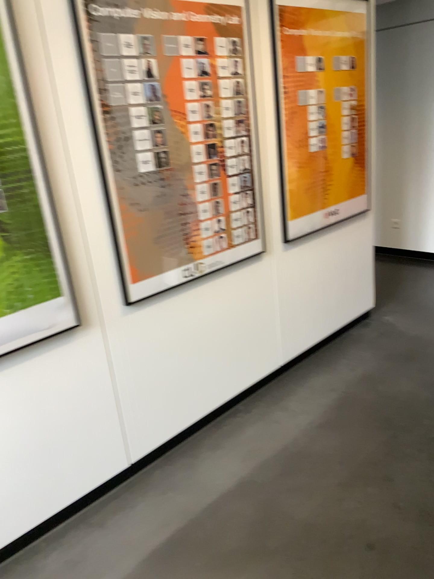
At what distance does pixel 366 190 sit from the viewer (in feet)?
11.1

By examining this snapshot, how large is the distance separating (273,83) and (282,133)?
26 cm

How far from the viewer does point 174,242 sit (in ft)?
7.27

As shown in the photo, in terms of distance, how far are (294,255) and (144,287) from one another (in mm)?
1113

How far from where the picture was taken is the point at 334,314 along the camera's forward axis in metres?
3.36

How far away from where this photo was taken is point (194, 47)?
6.92 ft

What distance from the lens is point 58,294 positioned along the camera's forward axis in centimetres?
185

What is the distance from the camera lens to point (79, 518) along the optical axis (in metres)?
2.09

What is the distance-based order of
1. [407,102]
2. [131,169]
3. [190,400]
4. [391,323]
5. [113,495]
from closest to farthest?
[131,169] → [113,495] → [190,400] → [391,323] → [407,102]

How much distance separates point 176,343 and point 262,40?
1.56m

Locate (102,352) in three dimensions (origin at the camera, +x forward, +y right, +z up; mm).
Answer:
(2062, -488, -297)

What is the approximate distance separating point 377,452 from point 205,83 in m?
1.88

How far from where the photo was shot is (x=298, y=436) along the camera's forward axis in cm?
245

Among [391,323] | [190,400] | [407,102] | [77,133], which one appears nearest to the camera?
[77,133]

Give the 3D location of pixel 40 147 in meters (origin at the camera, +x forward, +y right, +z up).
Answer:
(1.73, -0.63, 0.49)

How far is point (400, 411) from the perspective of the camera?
255 centimetres

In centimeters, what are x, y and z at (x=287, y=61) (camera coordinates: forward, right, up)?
(255, 38, 117)

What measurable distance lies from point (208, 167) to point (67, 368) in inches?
43.4

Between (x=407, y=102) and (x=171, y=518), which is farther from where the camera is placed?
(x=407, y=102)

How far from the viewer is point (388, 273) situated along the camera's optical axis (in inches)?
180

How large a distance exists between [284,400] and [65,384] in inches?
51.5

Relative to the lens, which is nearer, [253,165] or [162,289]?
[162,289]

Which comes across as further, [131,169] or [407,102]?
[407,102]
